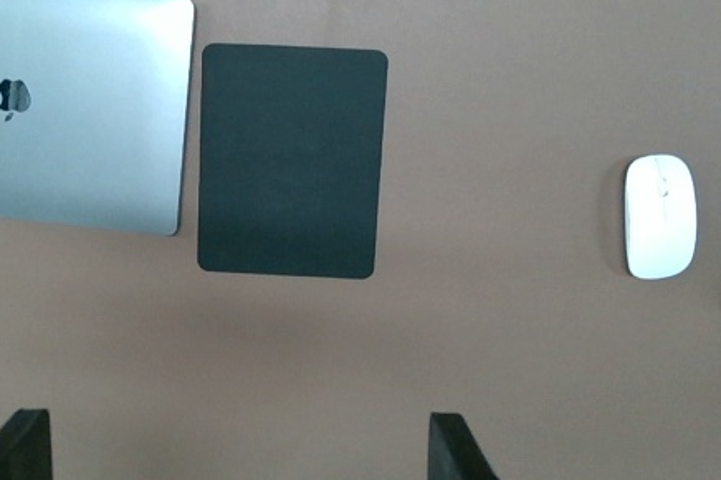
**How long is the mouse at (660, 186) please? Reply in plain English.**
It measures roughly 4.4 in.

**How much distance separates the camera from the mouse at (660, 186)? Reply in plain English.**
It's roughly 21.8 in from the lens.

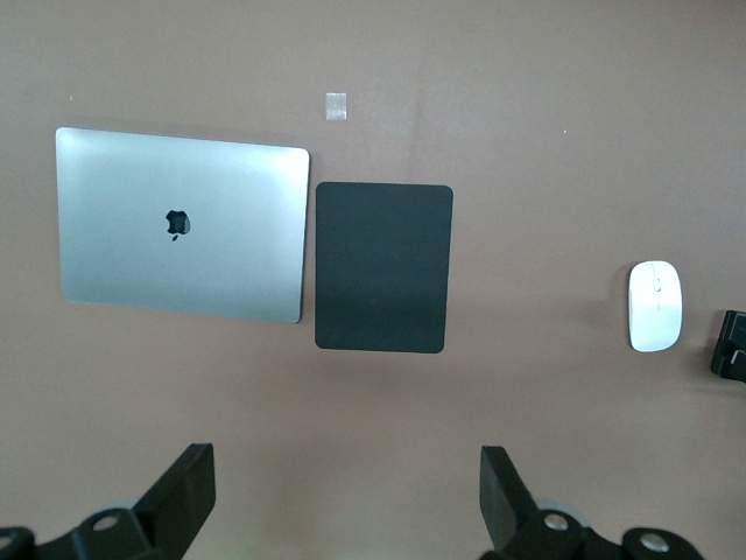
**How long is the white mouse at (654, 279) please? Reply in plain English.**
It measures roughly 4.2 in.

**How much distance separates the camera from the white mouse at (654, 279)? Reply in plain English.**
It's roughly 20.8 in from the lens.

